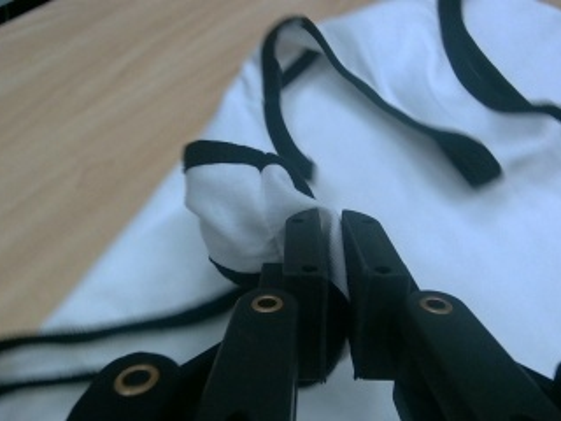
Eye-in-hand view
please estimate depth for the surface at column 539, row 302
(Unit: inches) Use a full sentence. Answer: In camera coordinates, the surface at column 539, row 302 has a depth of 5.1 in.
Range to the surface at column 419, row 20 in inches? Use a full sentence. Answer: The surface at column 419, row 20 is at a depth of 8.7 in.
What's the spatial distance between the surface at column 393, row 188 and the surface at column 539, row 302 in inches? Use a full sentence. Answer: A string stretched from the surface at column 393, row 188 to the surface at column 539, row 302 would measure 2.7 in.
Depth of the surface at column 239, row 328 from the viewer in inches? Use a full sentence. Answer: The surface at column 239, row 328 has a depth from the camera of 2.4 in.
